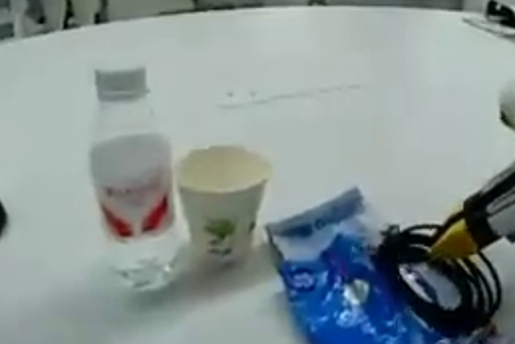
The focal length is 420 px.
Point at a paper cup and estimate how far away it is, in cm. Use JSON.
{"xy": [223, 201], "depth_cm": 30.5}
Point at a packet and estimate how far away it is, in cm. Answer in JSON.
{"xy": [356, 317], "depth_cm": 28.8}
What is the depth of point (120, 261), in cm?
29.4
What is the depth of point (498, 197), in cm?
33.3
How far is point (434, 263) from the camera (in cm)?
35.5
